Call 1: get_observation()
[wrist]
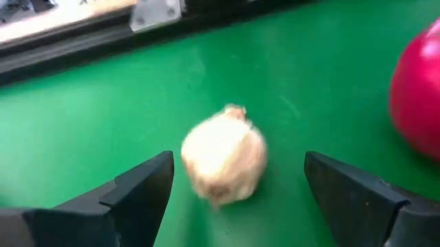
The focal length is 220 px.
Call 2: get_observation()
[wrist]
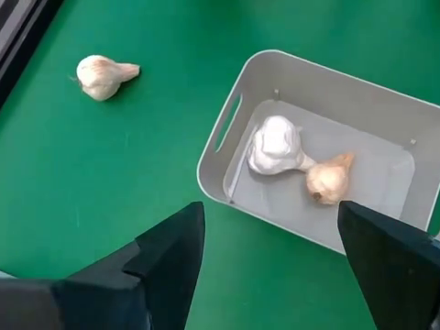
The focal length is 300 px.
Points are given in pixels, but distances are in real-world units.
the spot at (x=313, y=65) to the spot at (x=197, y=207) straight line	19 centimeters
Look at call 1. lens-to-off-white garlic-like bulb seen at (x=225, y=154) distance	10 centimeters
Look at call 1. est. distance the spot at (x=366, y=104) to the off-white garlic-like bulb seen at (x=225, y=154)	10 centimeters
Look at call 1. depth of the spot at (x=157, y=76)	20 centimeters
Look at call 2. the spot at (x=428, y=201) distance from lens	24 centimeters
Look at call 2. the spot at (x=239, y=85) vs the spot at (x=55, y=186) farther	the spot at (x=55, y=186)
